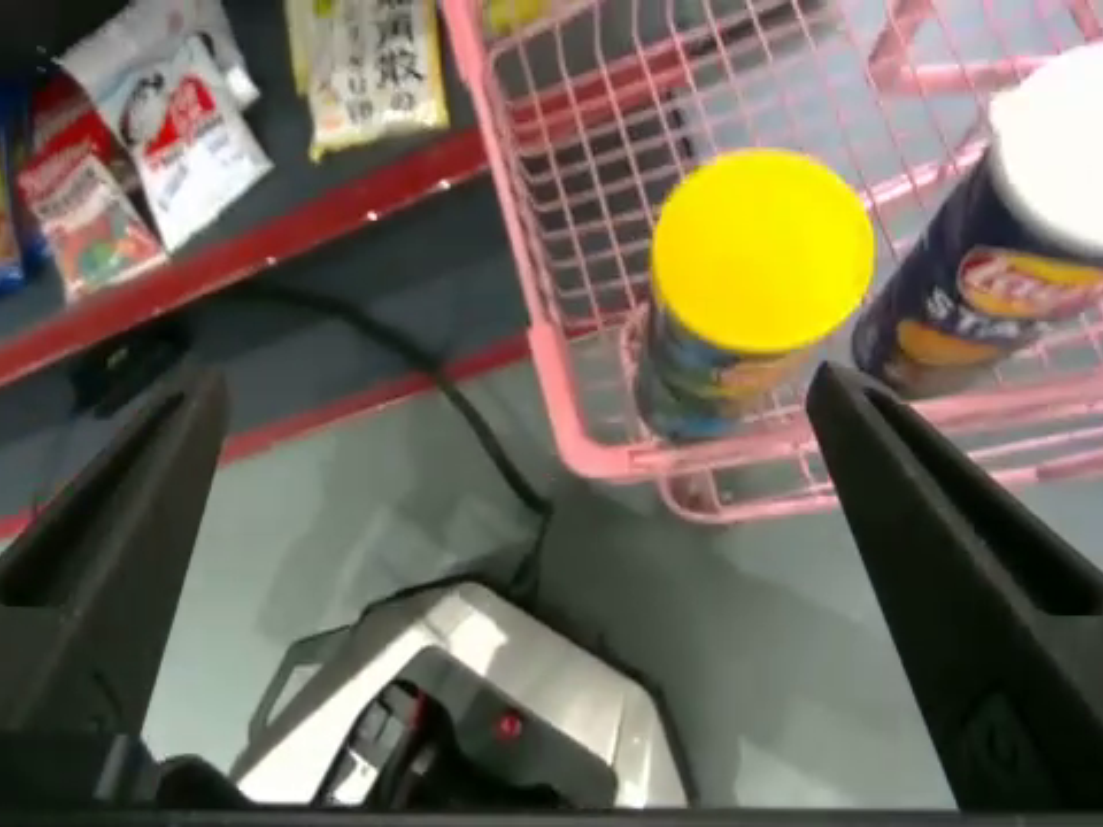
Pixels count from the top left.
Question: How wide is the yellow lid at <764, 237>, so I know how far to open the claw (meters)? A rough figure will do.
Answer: 0.07

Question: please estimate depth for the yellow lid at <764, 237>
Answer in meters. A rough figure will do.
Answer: 0.24

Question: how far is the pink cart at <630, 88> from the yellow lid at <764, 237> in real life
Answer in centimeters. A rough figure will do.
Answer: 41

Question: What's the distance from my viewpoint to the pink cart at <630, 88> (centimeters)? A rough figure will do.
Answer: 59

